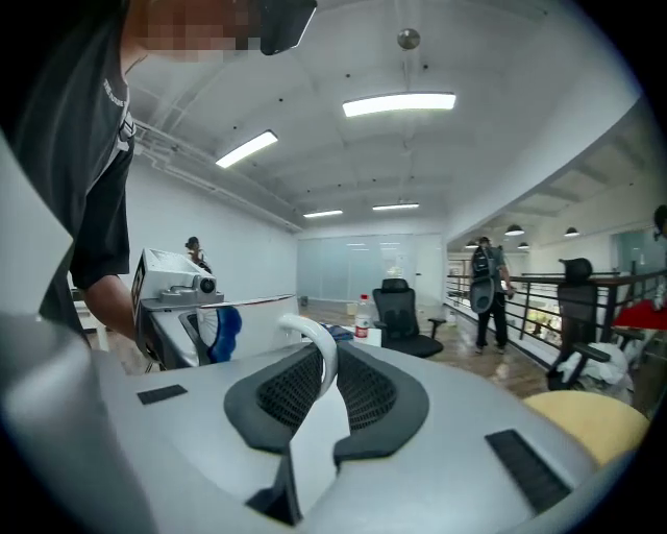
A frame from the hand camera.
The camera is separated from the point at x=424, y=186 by 3.94 m.
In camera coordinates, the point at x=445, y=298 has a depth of 4.39 m.
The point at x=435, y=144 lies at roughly 2.51 m from the camera.
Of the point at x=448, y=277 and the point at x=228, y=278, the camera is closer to the point at x=228, y=278.
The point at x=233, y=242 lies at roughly 3.82 m from the camera.
